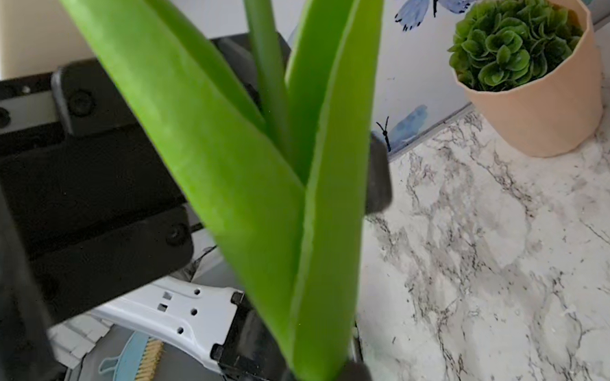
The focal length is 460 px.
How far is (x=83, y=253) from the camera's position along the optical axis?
0.420 feet

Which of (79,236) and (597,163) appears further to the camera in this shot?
(597,163)

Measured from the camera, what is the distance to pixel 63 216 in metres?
0.126

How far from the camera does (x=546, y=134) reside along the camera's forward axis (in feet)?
1.499

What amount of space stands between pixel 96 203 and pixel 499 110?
16.14 inches

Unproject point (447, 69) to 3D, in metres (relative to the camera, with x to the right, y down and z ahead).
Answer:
(0.207, -0.165, 0.647)

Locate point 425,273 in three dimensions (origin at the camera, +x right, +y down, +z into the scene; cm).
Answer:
(13.5, 8.3, 52.4)

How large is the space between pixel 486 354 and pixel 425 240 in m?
0.140

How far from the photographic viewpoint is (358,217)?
0.085 meters

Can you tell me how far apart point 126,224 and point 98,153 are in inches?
0.81

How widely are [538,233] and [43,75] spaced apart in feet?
1.520

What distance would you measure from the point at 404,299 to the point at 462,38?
274 mm

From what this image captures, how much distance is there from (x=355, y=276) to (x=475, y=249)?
452 millimetres

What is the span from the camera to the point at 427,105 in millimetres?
682

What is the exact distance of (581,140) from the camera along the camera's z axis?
1.534 ft

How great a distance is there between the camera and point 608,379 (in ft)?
1.228

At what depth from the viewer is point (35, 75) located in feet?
0.407

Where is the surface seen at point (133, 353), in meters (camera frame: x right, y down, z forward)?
(-0.264, 0.230, 0.751)

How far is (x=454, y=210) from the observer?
54.3 cm
